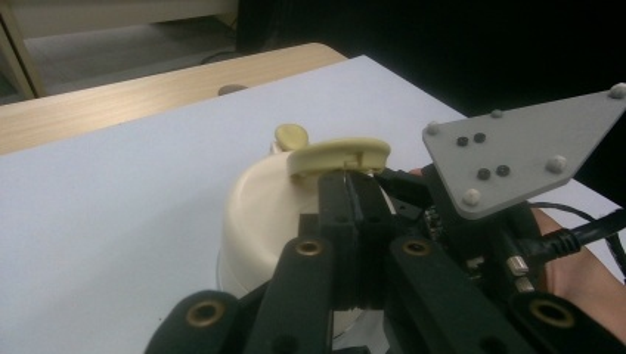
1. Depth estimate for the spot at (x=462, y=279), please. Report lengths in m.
It's 0.061 m away.
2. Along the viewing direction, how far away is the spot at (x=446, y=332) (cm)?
I'd say 4.9 cm.
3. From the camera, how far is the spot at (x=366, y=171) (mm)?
Looks like 108 mm.
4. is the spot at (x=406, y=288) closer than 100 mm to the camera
Yep.
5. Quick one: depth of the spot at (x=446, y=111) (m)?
Its depth is about 0.477 m.
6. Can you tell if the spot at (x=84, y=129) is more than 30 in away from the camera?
Nope.
